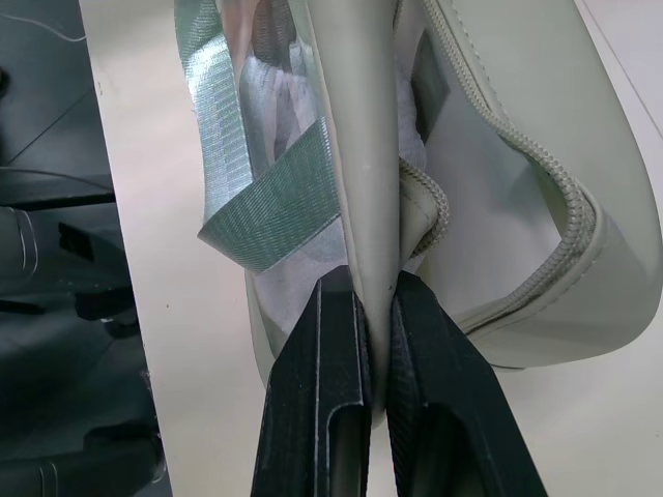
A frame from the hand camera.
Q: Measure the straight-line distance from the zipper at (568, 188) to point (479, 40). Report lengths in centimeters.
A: Approx. 4.3 cm
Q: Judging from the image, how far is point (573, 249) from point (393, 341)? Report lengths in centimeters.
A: Approx. 4.0 cm
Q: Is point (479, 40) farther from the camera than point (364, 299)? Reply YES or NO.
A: YES
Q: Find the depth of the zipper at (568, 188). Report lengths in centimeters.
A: Approx. 7.8 cm
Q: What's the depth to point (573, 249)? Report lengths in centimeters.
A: Approx. 7.8 cm
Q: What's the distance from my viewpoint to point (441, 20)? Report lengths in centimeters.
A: Approx. 9.7 cm
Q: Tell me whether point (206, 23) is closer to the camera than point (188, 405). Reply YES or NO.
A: YES
